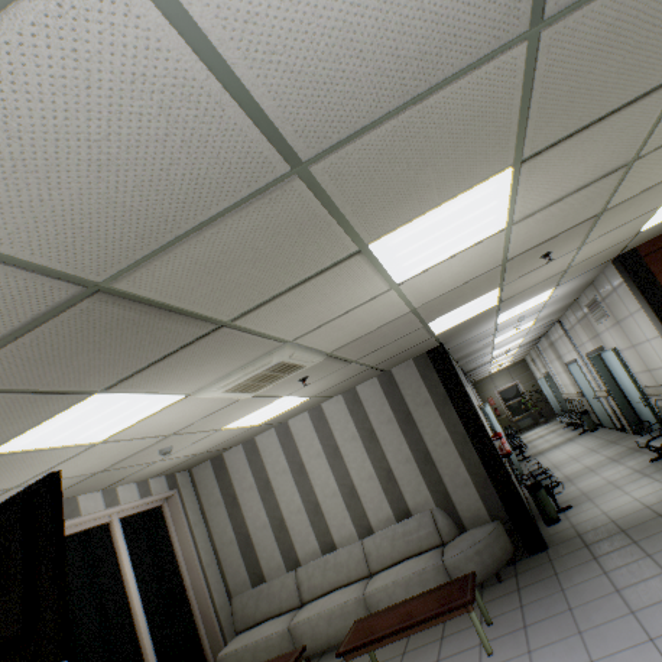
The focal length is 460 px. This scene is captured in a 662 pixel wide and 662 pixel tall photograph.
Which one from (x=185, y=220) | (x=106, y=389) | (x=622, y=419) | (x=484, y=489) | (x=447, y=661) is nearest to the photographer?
(x=185, y=220)

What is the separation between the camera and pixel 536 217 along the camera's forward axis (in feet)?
11.6

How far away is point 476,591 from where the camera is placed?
530 centimetres

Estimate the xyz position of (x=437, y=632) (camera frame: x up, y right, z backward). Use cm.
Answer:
(-363, 131, -570)

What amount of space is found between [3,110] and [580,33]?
1.96m

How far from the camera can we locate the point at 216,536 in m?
8.22

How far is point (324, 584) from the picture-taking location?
7298 mm

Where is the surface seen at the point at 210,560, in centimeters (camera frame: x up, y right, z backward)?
(-377, -196, -803)

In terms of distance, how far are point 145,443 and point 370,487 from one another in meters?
3.75

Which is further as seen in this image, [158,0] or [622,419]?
[622,419]

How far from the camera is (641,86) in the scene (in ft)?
7.39

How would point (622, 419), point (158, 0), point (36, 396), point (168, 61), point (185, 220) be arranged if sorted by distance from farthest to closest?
1. point (622, 419)
2. point (36, 396)
3. point (185, 220)
4. point (168, 61)
5. point (158, 0)

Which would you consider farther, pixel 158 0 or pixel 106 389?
pixel 106 389

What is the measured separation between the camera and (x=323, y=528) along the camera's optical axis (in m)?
7.65

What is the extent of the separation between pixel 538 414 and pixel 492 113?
2301 cm

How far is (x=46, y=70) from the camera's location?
111 cm

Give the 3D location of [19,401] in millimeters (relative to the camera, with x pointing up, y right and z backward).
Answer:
(-392, -1776, -2816)

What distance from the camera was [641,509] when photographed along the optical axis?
6242 mm

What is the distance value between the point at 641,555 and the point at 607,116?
4.87 m

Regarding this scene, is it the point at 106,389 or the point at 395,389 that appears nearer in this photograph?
the point at 106,389

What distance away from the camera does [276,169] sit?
1.76 metres

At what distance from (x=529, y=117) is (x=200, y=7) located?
1.65 meters

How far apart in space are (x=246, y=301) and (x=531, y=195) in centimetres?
204
